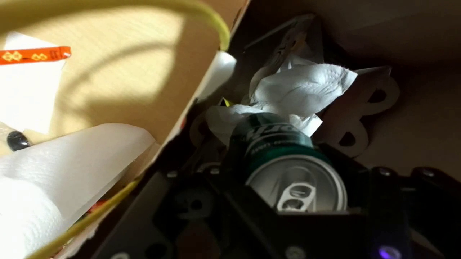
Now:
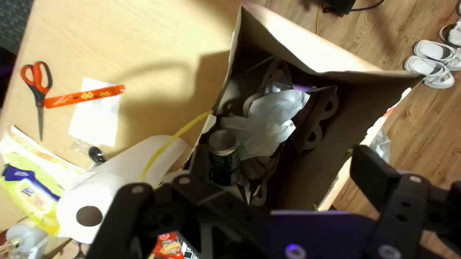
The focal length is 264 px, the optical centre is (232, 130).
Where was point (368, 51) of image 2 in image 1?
hidden
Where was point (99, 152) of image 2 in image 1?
[24, 140]
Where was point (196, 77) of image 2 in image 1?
[177, 49]
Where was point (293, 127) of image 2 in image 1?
[317, 123]
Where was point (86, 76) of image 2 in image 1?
[15, 30]
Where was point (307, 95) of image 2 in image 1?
[353, 74]
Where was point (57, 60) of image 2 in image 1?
out of view
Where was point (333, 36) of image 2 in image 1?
hidden
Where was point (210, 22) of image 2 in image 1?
out of view
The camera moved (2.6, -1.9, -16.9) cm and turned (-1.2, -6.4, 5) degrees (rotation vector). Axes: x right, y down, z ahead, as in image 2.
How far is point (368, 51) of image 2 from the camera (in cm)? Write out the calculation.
Match in image 1: hidden, so can't triangulate
Estimated depth ≈ 135.0 cm
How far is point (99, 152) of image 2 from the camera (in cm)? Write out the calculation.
Match in image 1: (24, 140)
Lens distortion: small
Corrected for the turn = (24, 140) rotated by (1.2, 6.4, -5) degrees = (70, 149)
Shift in x = 70 − 99 = -29 px
Pixels from centre = 70 − 232 = -162 px
Depth = (focal length × move right − pixels from centre × move ahead) / shift = (264 × 2.6 − (-162) × (-16.9)) / (-29) = (686.4 − 2737.8) / (-29) = -2051.4 / (-29) = 70.7 cm
